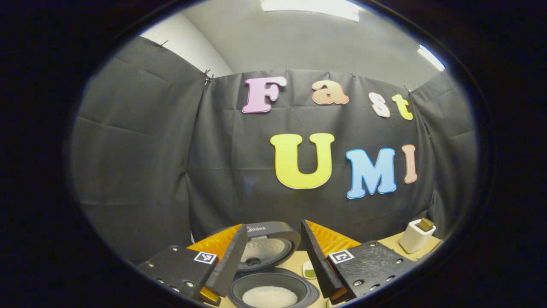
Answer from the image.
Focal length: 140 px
- Who's farther from the camera here, the point at (x=304, y=223) or the point at (x=312, y=217)?
= point at (x=312, y=217)
- Of the point at (x=209, y=62) and the point at (x=229, y=214), which lies nearer to the camera?
= point at (x=229, y=214)
- Range to the point at (x=175, y=137)? In centimeters, please. Number only.
= 68.2
- Which is farther away in this picture, the point at (x=251, y=231) or the point at (x=291, y=124)?
= point at (x=291, y=124)
- Distance between the point at (x=251, y=231) and the point at (x=175, y=137) please
In centimeters, please. Number only.
= 78.1
- For the log: distance between the point at (x=209, y=62) and the point at (x=304, y=223)? In centimeters, please. Number only.
= 257.8
